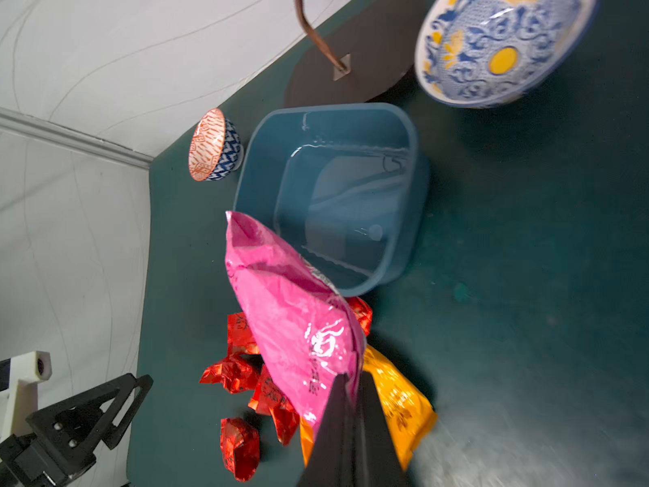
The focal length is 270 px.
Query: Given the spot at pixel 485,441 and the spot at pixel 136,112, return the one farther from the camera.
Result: the spot at pixel 136,112
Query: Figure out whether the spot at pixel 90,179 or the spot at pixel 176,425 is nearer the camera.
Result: the spot at pixel 176,425
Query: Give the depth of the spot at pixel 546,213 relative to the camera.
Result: 208 mm
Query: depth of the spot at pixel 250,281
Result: 117 mm
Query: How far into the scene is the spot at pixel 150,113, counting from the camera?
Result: 624 mm
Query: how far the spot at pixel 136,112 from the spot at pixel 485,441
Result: 797 mm
